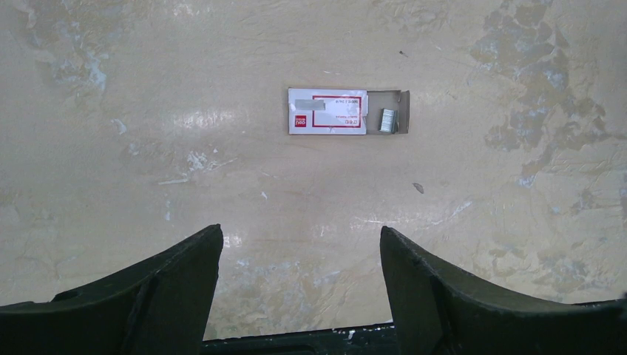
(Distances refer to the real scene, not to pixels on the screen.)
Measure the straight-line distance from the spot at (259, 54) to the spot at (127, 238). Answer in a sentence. I get 205 millimetres.
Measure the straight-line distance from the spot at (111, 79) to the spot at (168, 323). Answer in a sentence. I get 252 millimetres.
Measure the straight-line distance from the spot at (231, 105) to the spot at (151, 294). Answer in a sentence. I get 220 millimetres.
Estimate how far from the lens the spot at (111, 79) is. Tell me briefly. Depth: 266 millimetres.
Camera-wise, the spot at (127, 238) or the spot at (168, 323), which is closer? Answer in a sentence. The nearer one is the spot at (168, 323).
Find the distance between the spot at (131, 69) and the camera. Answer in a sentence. It's 266 millimetres away.
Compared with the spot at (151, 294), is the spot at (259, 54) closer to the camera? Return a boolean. false
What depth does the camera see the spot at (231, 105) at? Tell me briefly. Roughly 278 millimetres from the viewpoint.
